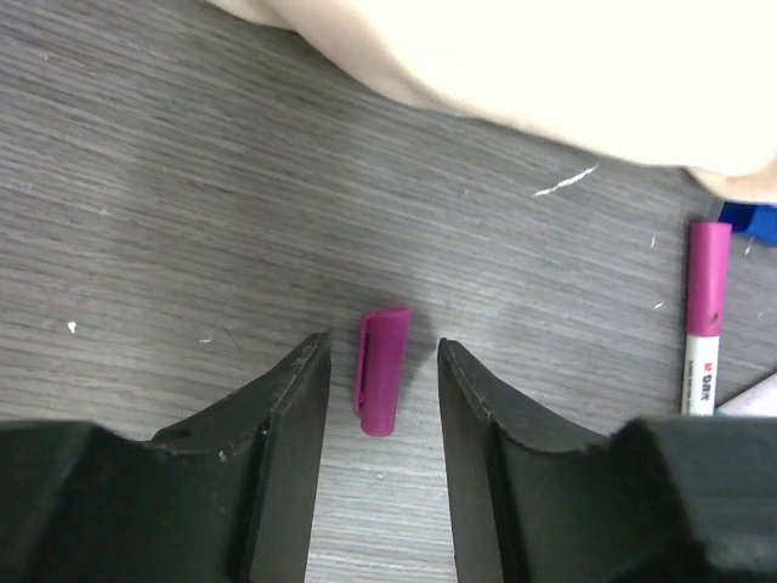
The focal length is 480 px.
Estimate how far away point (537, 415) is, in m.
0.085
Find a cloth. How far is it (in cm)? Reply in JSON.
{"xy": [546, 62], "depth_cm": 11.8}
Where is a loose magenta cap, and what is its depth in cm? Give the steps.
Position in the image: (383, 386)
Edges: (370, 435), (386, 309)
Span in the image = √((386 - 370)² + (435 - 309)²) = 127 px
True span ≈ 4.2 cm
Depth = focal length · true span / span in the image = 480 · 4.2 / 127 = 15.9 cm
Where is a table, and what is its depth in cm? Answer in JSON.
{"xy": [147, 182], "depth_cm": 13.3}
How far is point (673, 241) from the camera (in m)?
0.173
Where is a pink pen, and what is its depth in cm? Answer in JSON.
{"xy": [703, 318], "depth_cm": 17.1}
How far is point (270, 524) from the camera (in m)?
0.078
